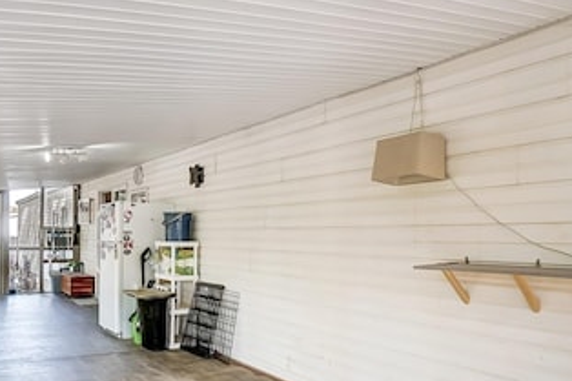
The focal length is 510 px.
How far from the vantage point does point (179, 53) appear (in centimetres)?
333

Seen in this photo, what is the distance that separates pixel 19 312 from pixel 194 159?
530 cm

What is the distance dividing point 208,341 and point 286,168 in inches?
99.4

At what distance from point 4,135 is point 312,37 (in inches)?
171

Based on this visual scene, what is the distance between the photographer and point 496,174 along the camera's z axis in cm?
330

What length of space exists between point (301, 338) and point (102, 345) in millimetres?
3149

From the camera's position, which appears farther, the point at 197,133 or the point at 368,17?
the point at 197,133

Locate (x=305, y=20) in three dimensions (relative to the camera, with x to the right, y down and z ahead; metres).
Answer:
(0.10, -0.92, 2.90)

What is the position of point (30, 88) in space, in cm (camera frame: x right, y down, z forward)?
(-200, -78, 397)

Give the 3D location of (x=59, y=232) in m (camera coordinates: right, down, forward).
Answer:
(-6.28, 1.18, 13.82)

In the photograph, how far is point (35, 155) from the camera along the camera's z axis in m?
7.47

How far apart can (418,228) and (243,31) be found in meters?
1.86

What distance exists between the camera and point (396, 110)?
4.04 m

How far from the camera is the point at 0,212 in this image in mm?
12357

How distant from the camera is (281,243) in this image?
17.3ft

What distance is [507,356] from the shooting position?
3147 mm

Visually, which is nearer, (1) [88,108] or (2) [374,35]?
(2) [374,35]

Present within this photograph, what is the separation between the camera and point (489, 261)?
328cm

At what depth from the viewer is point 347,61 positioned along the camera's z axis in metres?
3.62

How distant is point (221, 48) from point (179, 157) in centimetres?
424

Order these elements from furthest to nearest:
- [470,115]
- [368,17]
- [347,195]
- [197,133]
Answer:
[197,133] > [347,195] > [470,115] > [368,17]

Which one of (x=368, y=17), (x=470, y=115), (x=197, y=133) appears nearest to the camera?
(x=368, y=17)

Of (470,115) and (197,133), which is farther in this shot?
(197,133)
